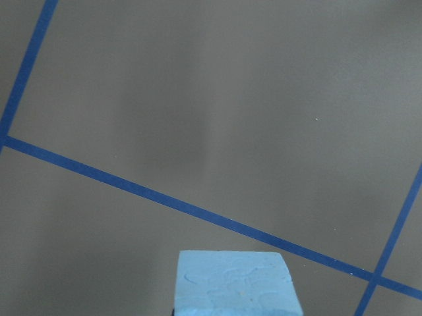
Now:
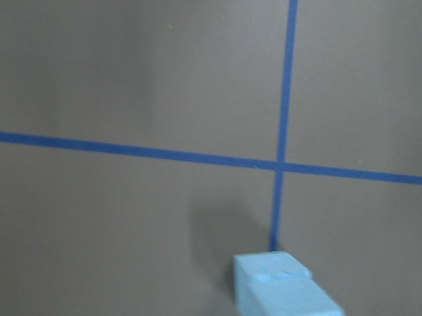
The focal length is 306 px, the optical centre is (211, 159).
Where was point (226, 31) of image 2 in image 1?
[368, 135]
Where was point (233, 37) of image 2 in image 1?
[373, 142]
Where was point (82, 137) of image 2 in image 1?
[198, 203]
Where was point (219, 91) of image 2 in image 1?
[342, 191]
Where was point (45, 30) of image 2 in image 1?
[197, 92]
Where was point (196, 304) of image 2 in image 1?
out of view
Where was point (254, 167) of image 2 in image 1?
[351, 273]
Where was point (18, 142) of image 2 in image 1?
[138, 193]
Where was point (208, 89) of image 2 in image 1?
[332, 187]
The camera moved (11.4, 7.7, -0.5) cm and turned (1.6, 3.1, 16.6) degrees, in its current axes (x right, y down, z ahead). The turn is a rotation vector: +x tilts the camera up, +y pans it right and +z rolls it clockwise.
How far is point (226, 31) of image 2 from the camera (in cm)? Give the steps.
Same point in image 1: (368, 135)
Lens distortion: small
Corrected for the turn = (368, 135) rotated by (-1.6, -3.1, -16.6) degrees = (336, 104)
Shift in x = 336 - 226 = 110 px
Pixels from centre = 336 - 211 = 125 px
Depth = (focal length * move right - pixels from centre * move ahead) / shift = (306 * 11.4 - 125 * (-0.5)) / 110 = (3488.4 - (-62.5)) / 110 = 3550.9 / 110 = 32.3 cm
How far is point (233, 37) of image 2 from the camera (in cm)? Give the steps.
Same point in image 1: (373, 142)
Lens distortion: small
Corrected for the turn = (373, 142) rotated by (-1.6, -3.1, -16.6) degrees = (342, 109)
Shift in x = 342 - 233 = 109 px
Pixels from centre = 342 - 211 = 131 px
Depth = (focal length * move right - pixels from centre * move ahead) / shift = (306 * 11.4 - 131 * (-0.5)) / 109 = (3488.4 - (-65.5)) / 109 = 3553.9 / 109 = 32.6 cm
